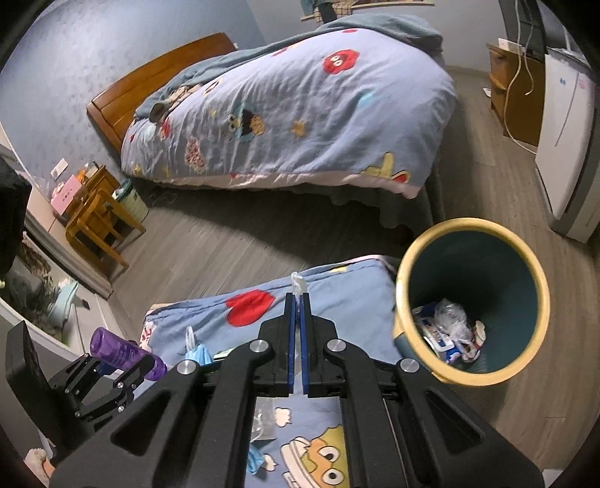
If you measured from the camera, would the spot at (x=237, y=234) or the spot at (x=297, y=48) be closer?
The spot at (x=297, y=48) is closest.
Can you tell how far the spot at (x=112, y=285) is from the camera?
103.8 cm, roughly.
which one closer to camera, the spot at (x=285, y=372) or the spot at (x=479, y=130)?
The spot at (x=285, y=372), by the look of it.
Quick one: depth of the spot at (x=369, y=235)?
Around 67.8 cm.
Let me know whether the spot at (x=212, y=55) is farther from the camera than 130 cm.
yep
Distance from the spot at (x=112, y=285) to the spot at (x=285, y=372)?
Somewhere around 147.9 cm.
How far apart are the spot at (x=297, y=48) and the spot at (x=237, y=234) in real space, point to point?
That's roughly 68.6 cm.
